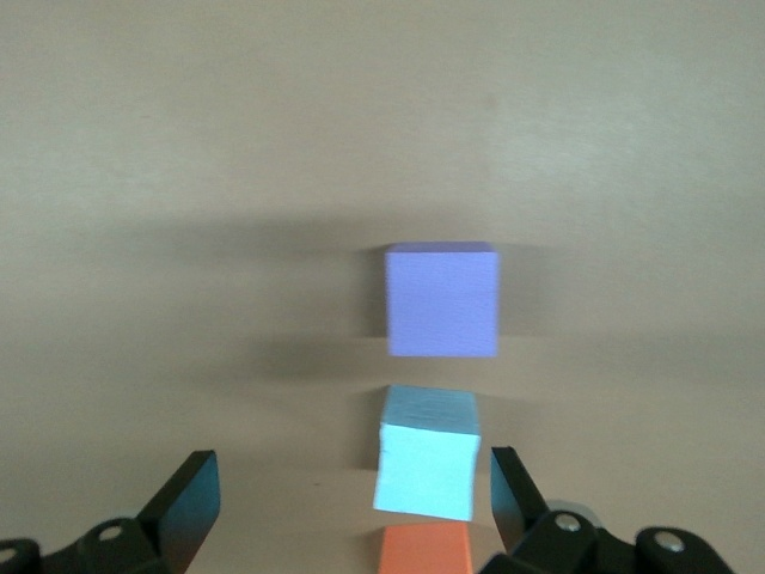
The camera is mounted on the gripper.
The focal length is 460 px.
Moving straight along its axis, the tool tip reaches the level of the purple block @ 442,300 after 0.092 metres.
Moving straight along its axis, the tool tip reaches the level of the blue block @ 428,455 after 0.108 metres.
Moving straight along its axis, the tool tip reaches the level of the orange block @ 426,550 after 0.152 metres.
The left-right offset of the blue block @ 428,455 with respect to the end effector is 0.038 metres to the right.
For the fingers to line up with the purple block @ 442,300, the hand should shift 0.043 metres to the right.
Taken left-right from the claw, the orange block @ 426,550 is located 0.042 metres to the right.
In image space, the end effector points at the purple block @ 442,300 after moving up.
